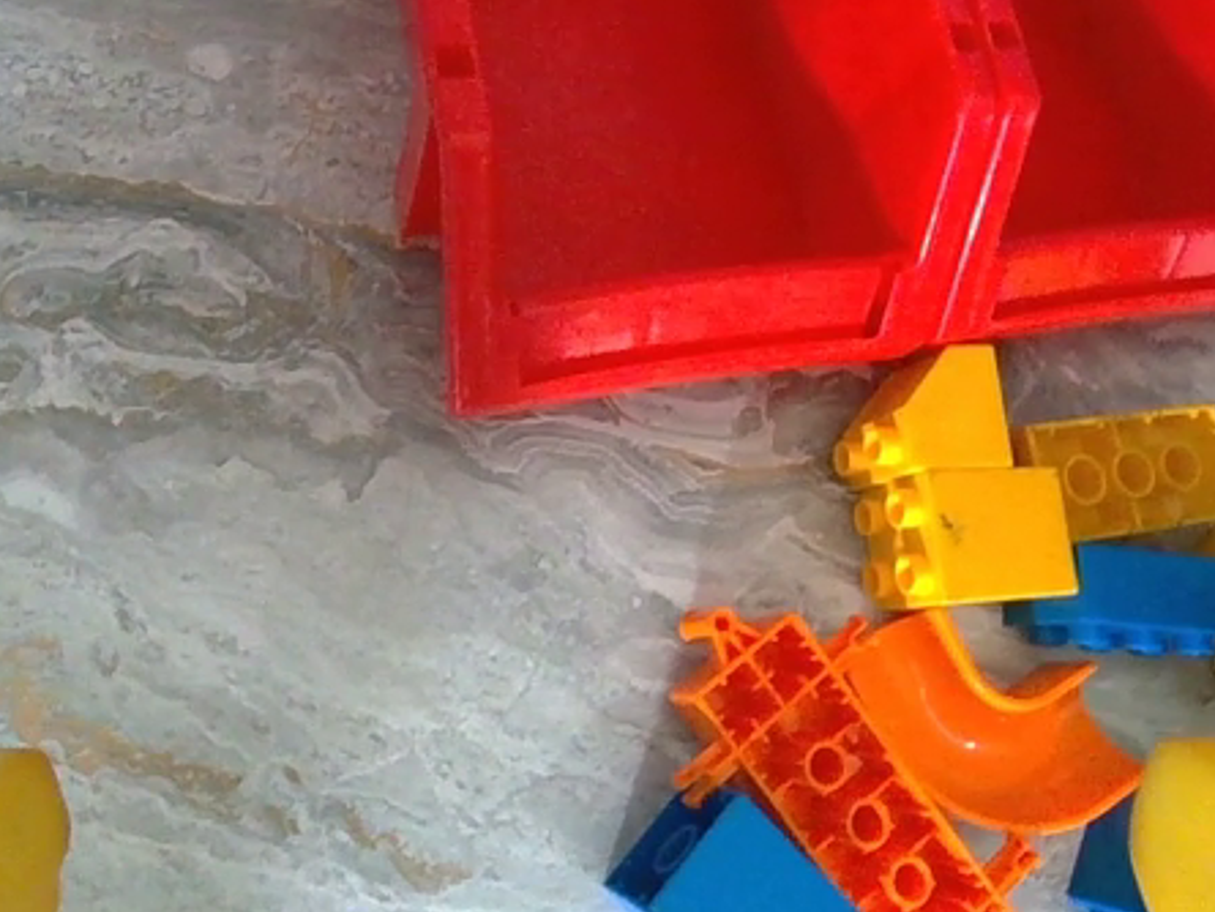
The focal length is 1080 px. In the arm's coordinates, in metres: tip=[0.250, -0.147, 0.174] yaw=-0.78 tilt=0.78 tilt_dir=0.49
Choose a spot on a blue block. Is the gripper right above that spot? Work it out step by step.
Blue block: at (713, 875)
Going straight down, the gripper lands at: (395, 760)
Gap right in the picture ≈ 0.064 m
Gap up in the picture ≈ -0.023 m
Picture right, in the arm's axes = (cos(yaw), sin(yaw)) = (cos(-0.78), sin(-0.78)) = (0.711, -0.703)
Picture up, in the arm's axes = (-sin(yaw), cos(yaw)) = (0.703, 0.711)
Move = gap right * picture right + gap up * picture up = 0.064 * (0.711, -0.703) + (-0.023) * (0.703, 0.711) = (0.029, -0.061) m
Target = tip + move = (0.250, -0.147) + (0.029, -0.061) = (0.279, -0.208) m
Length of the move = sqrt(0.029^2 + (-0.061)^2) = 0.068 m
Lined up (within 0.02 m)? 0.068 >= 0.02, so no
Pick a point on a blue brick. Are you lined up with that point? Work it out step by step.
Blue brick: at (1101, 883)
Going straight down, the gripper lands at: (395, 760)
Gap right in the picture ≈ 0.175 m
Gap up in the picture ≈ -0.031 m
Picture right, in the arm's axes = (cos(yaw), sin(yaw)) = (cos(-0.78), sin(-0.78)) = (0.711, -0.703)
Picture up, in the arm's axes = (-sin(yaw), cos(yaw)) = (0.703, 0.711)
Move = gap right * picture right + gap up * picture up = 0.175 * (0.711, -0.703) + (-0.031) * (0.703, 0.711) = (0.103, -0.145) m
Target = tip + move = (0.250, -0.147) + (0.103, -0.145) = (0.353, -0.292) m
Length of the move = sqrt(0.103^2 + (-0.145)^2) = 0.178 m
Lined up (within 0.02 m)? 0.178 >= 0.02, so no
